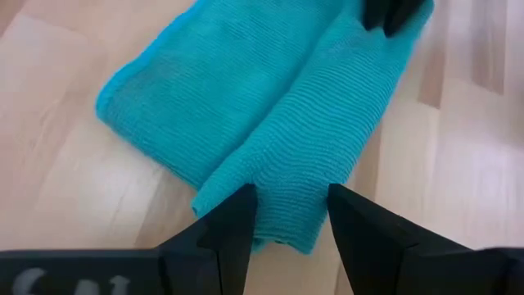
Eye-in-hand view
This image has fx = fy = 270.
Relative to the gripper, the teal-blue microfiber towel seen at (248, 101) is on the left.
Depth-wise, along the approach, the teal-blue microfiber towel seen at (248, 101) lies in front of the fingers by 0.036 m.
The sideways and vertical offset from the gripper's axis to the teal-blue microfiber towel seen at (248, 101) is 0.018 m to the left and 0.033 m up.
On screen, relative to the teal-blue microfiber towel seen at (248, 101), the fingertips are lower.
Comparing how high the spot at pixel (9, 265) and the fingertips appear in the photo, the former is lower.
